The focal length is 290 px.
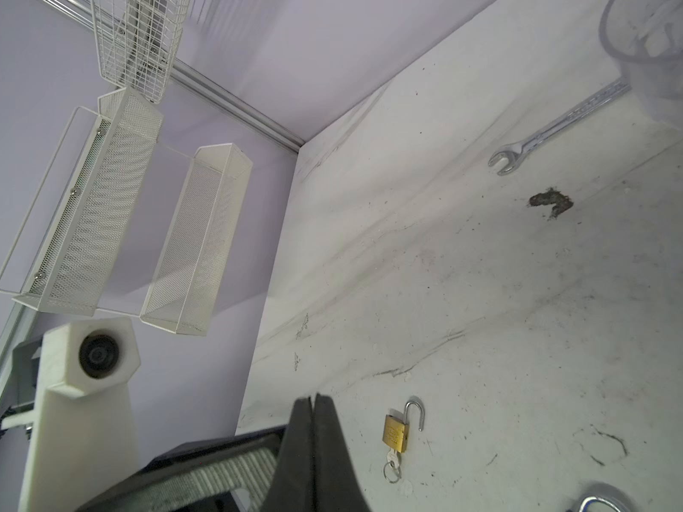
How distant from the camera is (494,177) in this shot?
0.31 meters

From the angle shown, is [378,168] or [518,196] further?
[378,168]

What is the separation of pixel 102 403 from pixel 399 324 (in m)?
0.28

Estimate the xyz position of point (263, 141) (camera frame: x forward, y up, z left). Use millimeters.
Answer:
(716, 278, 203)

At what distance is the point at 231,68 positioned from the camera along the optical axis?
57.7 cm

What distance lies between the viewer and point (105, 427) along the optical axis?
0.412ft

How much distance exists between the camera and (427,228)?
0.36 metres

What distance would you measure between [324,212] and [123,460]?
18.01 inches

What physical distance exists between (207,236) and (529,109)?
45.1cm

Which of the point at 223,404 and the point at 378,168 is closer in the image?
the point at 378,168

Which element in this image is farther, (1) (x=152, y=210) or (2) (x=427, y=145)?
(1) (x=152, y=210)

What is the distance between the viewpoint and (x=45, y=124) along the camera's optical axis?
1.433 feet

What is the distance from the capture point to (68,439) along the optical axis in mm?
113

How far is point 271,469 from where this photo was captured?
0.09m

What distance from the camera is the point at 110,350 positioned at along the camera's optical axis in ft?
0.43

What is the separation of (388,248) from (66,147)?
571 mm

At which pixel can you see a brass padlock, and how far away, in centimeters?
[396, 432], 30.3 centimeters

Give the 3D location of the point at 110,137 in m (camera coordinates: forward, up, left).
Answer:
(0.382, 0.163, 0.338)
